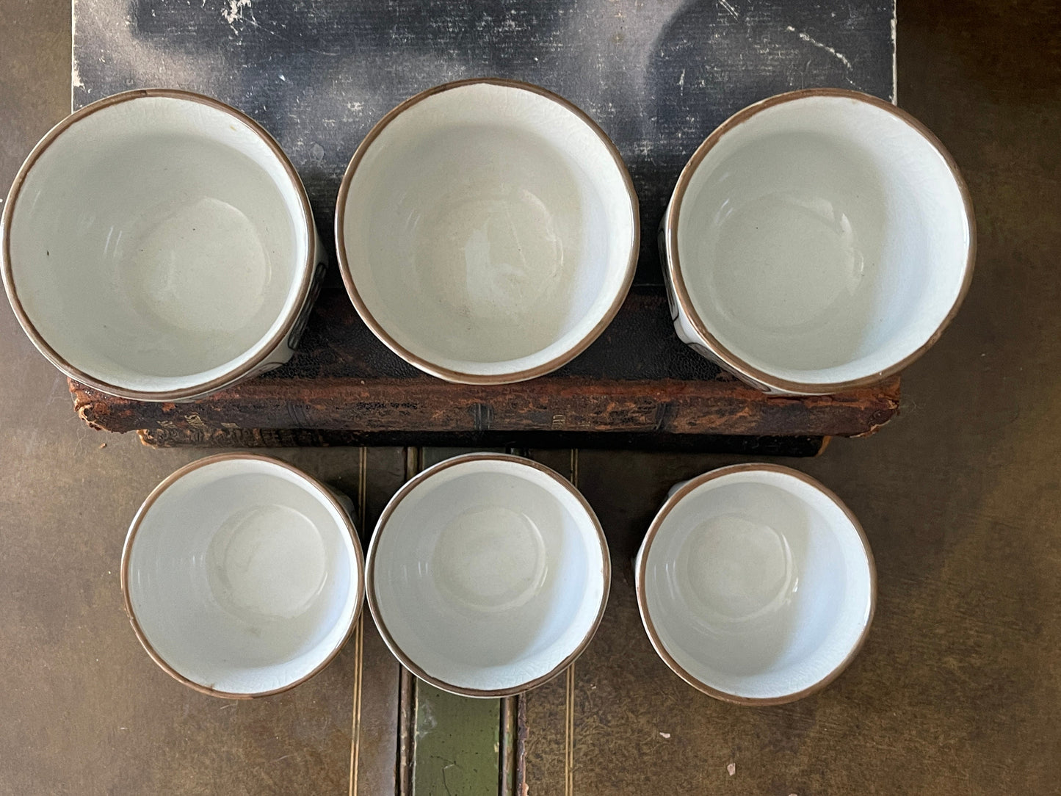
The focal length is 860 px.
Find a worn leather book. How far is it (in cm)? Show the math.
Position in the image: (517, 413)
Endpoints: (71, 388), (892, 400)
Span in pixels = sqrt((892 - 71)^2 + (400 - 388)^2) = 821 px
Real span: about 22.7 cm
Depth = focal length * real span / span in pixels = 860 * 22.7 / 821 = 23.8 cm
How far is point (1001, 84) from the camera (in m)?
0.30
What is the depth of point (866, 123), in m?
0.21
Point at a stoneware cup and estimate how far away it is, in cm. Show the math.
Position in the image: (817, 242)
Endpoints: (675, 323), (955, 166)
Span in pixels = sqrt((955 - 675)^2 + (323 - 166)^2) = 321 px
Real span: about 8.5 cm
Depth = focal length * real span / span in pixels = 860 * 8.5 / 321 = 22.8 cm
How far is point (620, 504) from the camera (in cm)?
28.7
